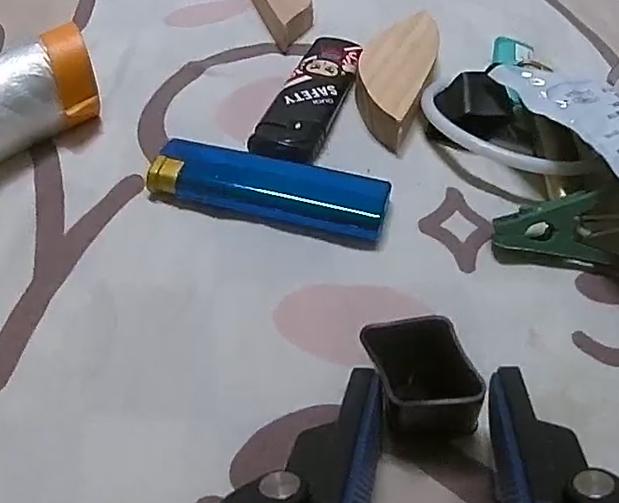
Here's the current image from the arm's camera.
* **nearest pick (the spot at pixel <349, 46>, the spot at pixel <50, 135>):** the spot at pixel <50, 135>
* **camera depth of the spot at pixel <293, 293>:** 15.9 centimetres
* **nearer item, the spot at pixel <9, 355> vs the spot at pixel <426, 208>:** the spot at pixel <9, 355>
* **the spot at pixel <1, 397> depth from viewpoint:** 13.2 centimetres
